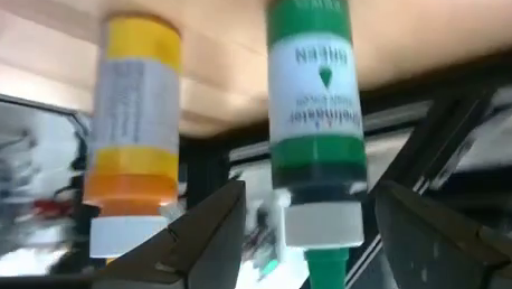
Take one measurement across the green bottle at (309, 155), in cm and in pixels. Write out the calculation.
Actual size ≈ 3.3 cm
Endpoints: (272, 156), (364, 154)
Size in the image = √((364 − 272)² + (156 − 154)²) = 92 px
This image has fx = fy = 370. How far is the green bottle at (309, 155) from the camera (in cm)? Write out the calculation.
Depth = focal length × actual size / size in the image = 370 × 3.3 / 92 = 13.3 cm
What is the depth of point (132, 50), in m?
0.146
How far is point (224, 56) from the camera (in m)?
0.188
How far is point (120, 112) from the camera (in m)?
0.139
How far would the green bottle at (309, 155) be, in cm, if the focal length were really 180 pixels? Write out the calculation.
Depth = focal length × actual size / size in the image = 180 × 3.3 / 92 = 6.5 cm
